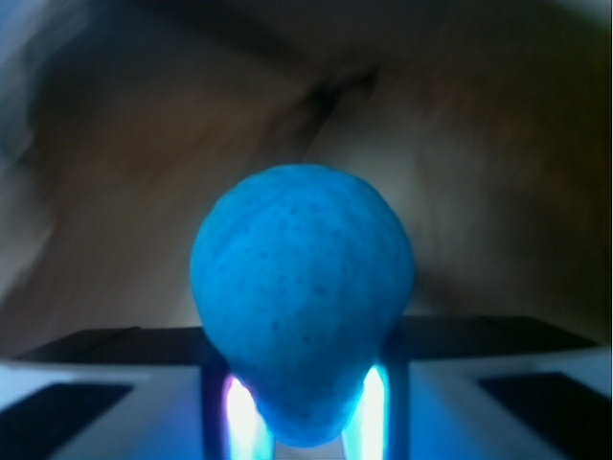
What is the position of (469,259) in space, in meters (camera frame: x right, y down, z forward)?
(0.074, 0.010, 0.128)

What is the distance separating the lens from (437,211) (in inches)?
5.18

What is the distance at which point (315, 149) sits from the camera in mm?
144

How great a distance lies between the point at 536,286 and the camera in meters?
0.121

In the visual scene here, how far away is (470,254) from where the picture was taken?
0.419ft

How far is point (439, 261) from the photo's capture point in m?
0.131

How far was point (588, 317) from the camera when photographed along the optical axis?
114 mm

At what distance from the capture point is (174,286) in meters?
0.156

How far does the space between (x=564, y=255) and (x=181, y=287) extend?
169mm

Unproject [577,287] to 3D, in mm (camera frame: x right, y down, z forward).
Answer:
(115, 21, 117)

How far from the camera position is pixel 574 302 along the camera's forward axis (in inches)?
4.59

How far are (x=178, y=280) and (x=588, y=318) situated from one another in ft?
0.591

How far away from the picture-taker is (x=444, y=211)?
0.131 meters

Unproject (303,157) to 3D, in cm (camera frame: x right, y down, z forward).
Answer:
(0.5, -3.5, 14.5)
